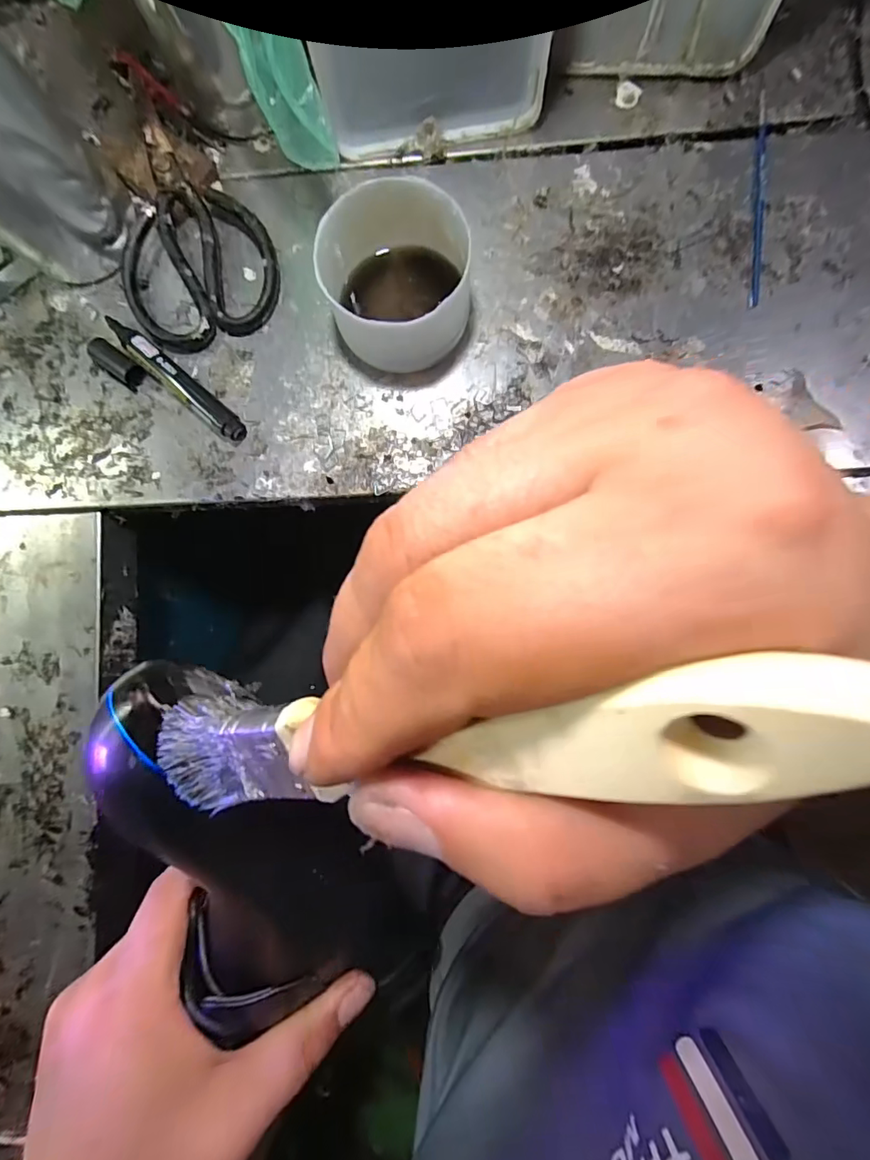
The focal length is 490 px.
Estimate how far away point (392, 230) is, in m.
0.282
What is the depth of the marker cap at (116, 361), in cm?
34.1
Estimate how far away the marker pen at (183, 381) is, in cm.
33.7
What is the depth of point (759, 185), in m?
0.331
